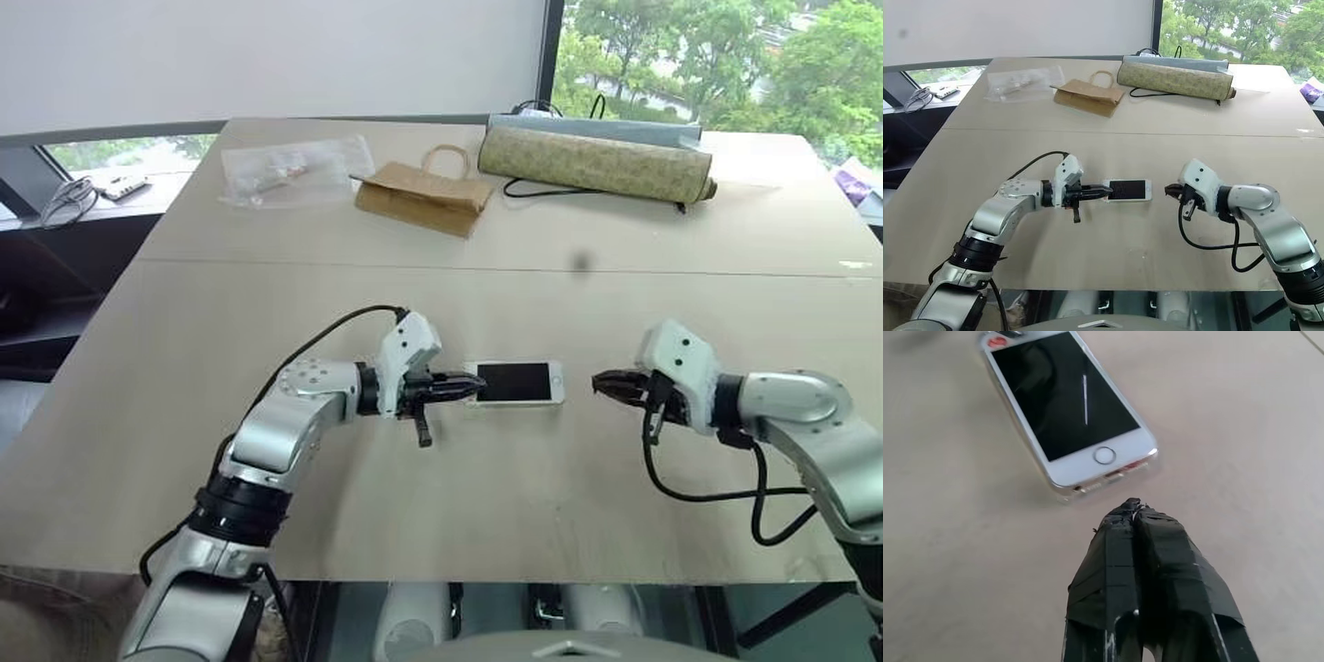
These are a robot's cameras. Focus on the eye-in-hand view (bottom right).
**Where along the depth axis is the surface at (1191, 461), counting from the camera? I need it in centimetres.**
16.0 cm

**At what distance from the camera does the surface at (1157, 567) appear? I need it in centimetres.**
6.3 cm

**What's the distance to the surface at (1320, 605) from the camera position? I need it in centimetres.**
13.0 cm

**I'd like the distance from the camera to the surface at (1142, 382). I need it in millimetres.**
183 mm

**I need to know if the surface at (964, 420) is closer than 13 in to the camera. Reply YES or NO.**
YES

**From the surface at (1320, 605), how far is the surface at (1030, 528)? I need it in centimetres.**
13.4 cm

